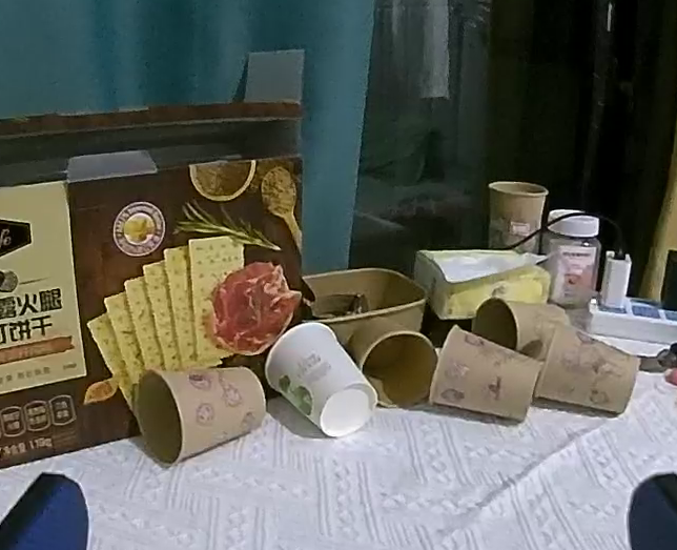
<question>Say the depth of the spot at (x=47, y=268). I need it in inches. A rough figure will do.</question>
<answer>Close to 17 inches.</answer>
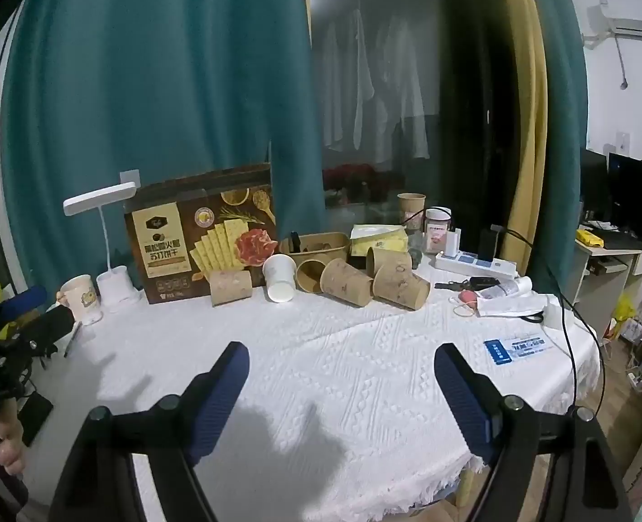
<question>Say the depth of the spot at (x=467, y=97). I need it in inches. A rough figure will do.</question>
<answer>Close to 37 inches.</answer>
